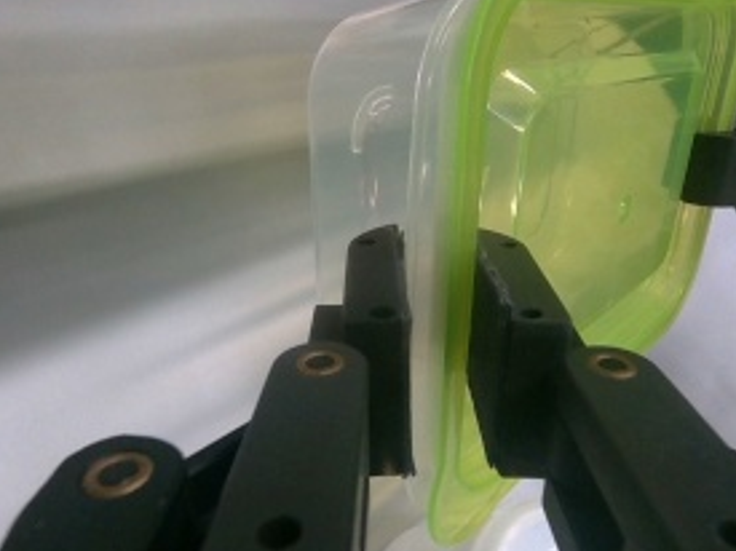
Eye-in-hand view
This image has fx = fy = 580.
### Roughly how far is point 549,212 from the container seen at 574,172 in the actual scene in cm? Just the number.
1.5

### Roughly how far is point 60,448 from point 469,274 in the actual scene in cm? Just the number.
12.1

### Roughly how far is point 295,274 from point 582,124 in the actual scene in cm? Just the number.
11.0

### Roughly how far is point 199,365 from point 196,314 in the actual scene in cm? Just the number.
1.7

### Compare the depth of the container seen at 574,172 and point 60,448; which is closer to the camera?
point 60,448

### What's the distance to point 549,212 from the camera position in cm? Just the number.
18.5

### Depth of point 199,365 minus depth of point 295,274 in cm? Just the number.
-3.2

